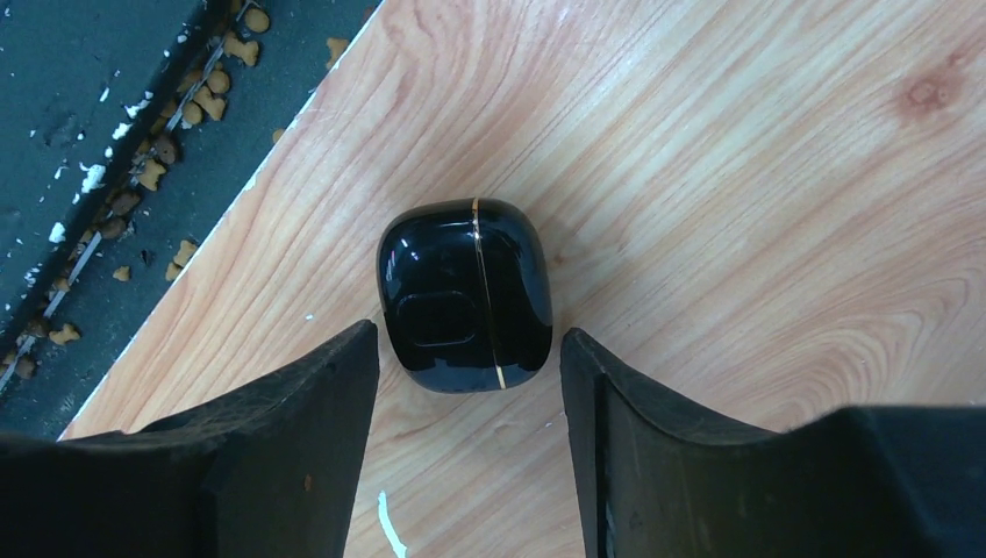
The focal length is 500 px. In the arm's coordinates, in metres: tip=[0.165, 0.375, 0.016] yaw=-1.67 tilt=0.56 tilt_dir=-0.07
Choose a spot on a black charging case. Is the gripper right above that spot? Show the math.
Black charging case: at (461, 260)
Spot straight below the gripper: (468, 336)
Gap right in the image ≈ 0.000 m
Gap up in the image ≈ 0.029 m
Image right, in the arm's axes = (cos(yaw), sin(yaw)) = (cos(-1.67), sin(-1.67)) = (-0.099, -0.995)
Image up, in the arm's axes = (-sin(yaw), cos(yaw)) = (0.995, -0.099)
Move = gap right × image right + gap up × image up = 0.000 × (-0.099, -0.995) + 0.029 × (0.995, -0.099) = (0.029, -0.003) m
Goal = tip + move = (0.165, 0.375) + (0.029, -0.003) = (0.194, 0.372) m
Distance to move = √(0.029² + (-0.003)²) = 0.029 m
Lined up (within 0.02 m)? 0.029 ≥ 0.02, so no
